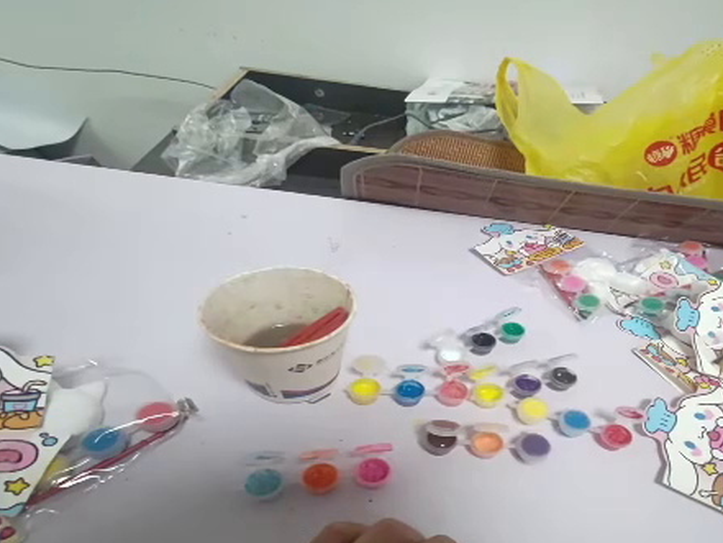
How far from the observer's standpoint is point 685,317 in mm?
331

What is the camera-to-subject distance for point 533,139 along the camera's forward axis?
0.558m

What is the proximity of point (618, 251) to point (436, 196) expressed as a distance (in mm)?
175

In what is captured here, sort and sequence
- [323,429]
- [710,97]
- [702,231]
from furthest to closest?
[710,97] > [702,231] > [323,429]

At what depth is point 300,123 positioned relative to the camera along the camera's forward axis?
2.443 ft

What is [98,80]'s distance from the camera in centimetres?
111.4

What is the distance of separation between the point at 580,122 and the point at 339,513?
0.525 metres

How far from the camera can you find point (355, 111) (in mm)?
901

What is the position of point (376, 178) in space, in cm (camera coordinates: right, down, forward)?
(1.6, -10.3, 45.1)

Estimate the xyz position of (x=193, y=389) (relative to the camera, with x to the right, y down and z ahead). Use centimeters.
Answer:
(-9.4, 9.2, 32.1)

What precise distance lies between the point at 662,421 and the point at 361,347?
201mm

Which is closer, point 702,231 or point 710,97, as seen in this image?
point 702,231

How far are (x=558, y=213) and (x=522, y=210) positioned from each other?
3.7 cm

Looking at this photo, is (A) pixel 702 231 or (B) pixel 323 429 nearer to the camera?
(B) pixel 323 429

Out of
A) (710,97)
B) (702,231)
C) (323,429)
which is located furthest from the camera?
(710,97)

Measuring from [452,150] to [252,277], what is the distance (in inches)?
17.70

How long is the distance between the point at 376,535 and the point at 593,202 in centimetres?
36.4

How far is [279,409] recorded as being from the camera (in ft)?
1.014

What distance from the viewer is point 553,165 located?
21.25 inches

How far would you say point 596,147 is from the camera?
521 millimetres

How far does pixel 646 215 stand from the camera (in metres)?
0.420

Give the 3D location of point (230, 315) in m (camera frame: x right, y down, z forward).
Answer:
(-0.067, 0.032, 0.295)
